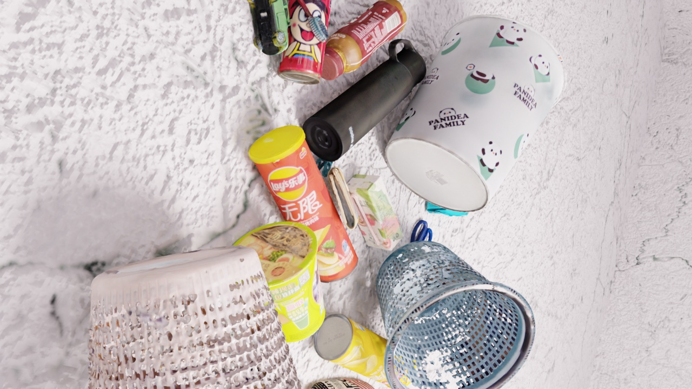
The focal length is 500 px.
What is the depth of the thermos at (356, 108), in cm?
72.2
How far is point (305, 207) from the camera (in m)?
0.612
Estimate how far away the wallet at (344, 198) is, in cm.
68.4
